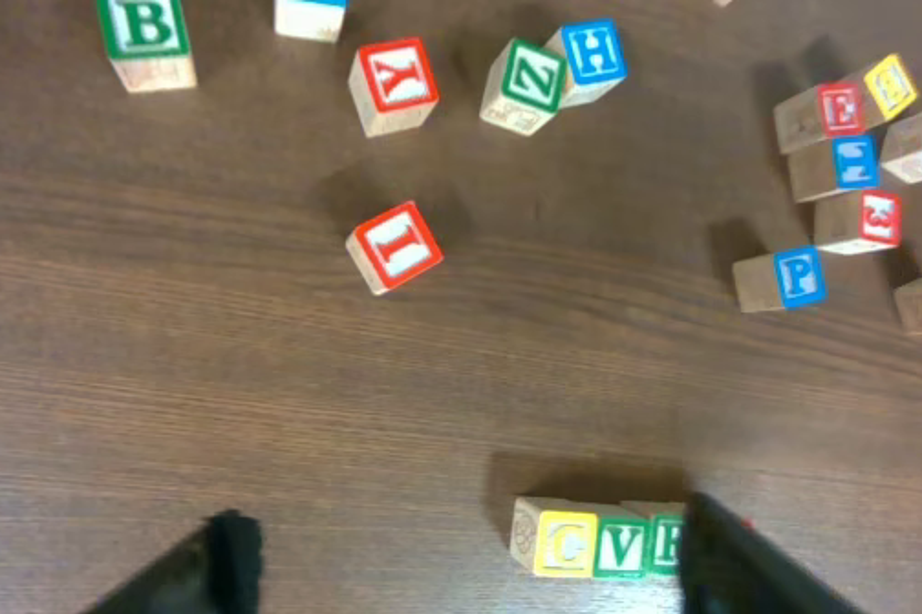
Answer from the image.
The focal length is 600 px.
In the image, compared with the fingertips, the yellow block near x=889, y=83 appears higher.
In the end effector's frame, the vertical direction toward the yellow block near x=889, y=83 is up.
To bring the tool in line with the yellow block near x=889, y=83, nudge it right.
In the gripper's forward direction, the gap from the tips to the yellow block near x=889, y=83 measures 30.8cm.
